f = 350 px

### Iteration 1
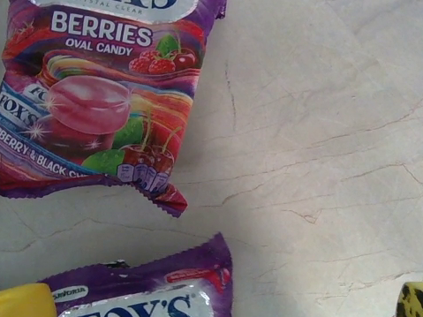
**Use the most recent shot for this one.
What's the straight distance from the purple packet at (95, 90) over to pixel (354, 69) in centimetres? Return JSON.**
{"result_cm": 15.4}


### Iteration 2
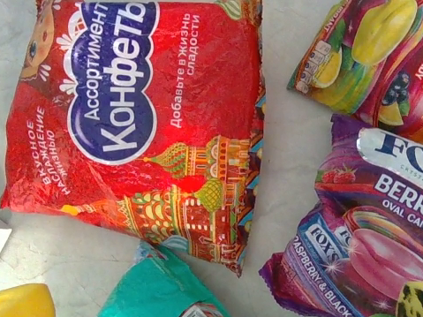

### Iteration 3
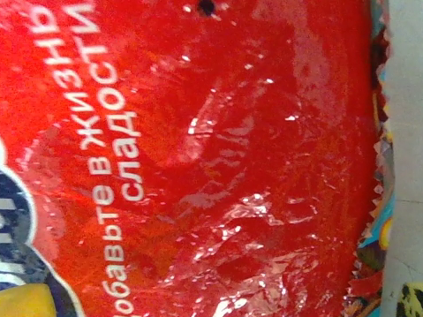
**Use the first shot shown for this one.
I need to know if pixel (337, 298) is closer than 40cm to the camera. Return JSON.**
{"result": true}

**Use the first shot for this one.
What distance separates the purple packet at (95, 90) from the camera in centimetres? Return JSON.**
{"result_cm": 18.4}


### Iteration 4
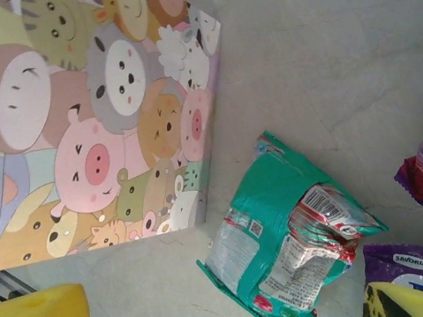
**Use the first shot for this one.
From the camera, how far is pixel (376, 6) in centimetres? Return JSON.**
{"result_cm": 21.6}

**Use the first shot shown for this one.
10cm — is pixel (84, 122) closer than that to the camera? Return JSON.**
{"result": false}

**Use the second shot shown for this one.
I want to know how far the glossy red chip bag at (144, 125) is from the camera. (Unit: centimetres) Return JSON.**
{"result_cm": 24.3}

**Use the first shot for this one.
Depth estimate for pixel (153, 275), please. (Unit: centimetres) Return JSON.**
{"result_cm": 19.7}

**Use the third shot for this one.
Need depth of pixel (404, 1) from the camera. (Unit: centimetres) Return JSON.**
{"result_cm": 10.1}

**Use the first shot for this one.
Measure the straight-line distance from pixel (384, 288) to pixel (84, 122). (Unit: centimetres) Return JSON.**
{"result_cm": 19.9}

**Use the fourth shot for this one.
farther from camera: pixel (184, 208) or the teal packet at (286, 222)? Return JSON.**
{"result": "pixel (184, 208)"}

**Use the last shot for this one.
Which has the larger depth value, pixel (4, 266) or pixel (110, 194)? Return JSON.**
{"result": "pixel (110, 194)"}

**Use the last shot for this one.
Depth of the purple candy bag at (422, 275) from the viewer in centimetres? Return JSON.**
{"result_cm": 23.6}

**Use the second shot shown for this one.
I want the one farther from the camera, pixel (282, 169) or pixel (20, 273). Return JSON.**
{"result": "pixel (20, 273)"}

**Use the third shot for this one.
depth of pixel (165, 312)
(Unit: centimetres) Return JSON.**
{"result_cm": 8.3}

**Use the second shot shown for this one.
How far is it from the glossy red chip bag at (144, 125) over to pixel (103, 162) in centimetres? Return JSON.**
{"result_cm": 3.8}

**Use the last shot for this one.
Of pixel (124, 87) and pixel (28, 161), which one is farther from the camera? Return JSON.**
{"result": "pixel (124, 87)"}

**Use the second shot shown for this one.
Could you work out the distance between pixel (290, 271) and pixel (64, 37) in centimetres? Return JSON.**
{"result_cm": 21.0}

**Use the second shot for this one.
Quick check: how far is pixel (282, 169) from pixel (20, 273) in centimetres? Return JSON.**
{"result_cm": 26.6}

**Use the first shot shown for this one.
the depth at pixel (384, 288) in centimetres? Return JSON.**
{"result_cm": 20.5}

